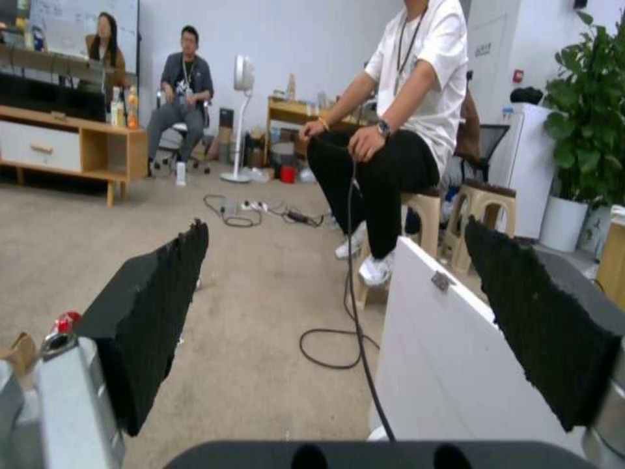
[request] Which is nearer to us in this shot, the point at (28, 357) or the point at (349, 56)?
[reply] the point at (28, 357)
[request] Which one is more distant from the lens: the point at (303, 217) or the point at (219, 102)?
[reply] the point at (219, 102)
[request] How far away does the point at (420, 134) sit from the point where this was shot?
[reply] 4.3 feet
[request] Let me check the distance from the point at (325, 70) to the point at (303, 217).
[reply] 9.8 feet
